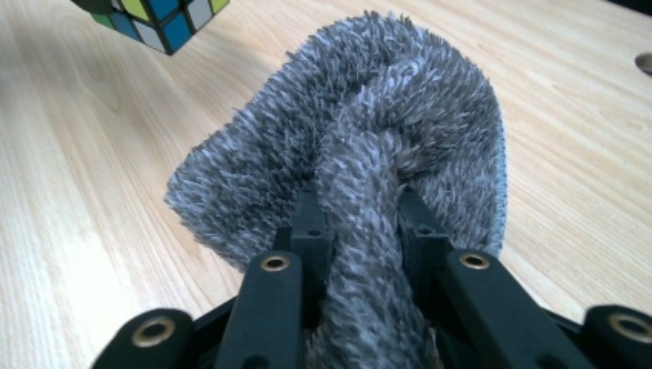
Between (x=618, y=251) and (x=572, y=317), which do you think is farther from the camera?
(x=618, y=251)

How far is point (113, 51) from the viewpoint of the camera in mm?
295

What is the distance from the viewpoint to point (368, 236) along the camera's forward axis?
7.7cm

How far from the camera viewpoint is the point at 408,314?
0.235 ft

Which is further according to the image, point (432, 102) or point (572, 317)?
point (572, 317)

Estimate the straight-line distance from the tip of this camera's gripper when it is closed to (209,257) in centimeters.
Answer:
10.3

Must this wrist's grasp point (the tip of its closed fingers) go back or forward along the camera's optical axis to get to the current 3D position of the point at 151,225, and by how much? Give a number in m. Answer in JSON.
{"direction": "forward", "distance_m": 0.078}

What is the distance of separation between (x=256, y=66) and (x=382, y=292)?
25.5cm

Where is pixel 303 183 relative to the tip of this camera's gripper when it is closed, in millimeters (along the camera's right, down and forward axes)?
(-16, -7, -8)

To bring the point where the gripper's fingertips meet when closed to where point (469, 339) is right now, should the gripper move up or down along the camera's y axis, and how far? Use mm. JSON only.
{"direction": "down", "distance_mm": 20}

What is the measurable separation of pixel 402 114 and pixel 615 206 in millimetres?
194

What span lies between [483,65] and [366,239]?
0.274m

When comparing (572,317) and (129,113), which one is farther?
(129,113)

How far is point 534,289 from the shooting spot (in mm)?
171

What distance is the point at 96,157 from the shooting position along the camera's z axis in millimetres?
220

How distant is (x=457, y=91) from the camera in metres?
0.096

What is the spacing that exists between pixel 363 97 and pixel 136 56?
0.915ft

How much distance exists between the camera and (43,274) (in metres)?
0.172

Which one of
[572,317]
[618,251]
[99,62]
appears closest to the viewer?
[572,317]

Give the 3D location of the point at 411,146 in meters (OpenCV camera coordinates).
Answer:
(0.024, -0.011, 0.094)

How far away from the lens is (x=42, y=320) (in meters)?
0.159

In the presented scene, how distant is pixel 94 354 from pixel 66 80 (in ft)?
0.740

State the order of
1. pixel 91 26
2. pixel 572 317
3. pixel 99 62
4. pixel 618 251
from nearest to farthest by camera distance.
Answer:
pixel 572 317 → pixel 618 251 → pixel 99 62 → pixel 91 26

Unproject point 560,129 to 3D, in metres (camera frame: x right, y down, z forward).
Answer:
(0.171, -0.040, 0.242)

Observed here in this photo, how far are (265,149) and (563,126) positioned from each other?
24.2 cm

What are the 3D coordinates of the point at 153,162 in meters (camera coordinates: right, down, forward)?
(-0.113, -0.014, 0.219)

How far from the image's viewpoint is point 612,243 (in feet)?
0.615
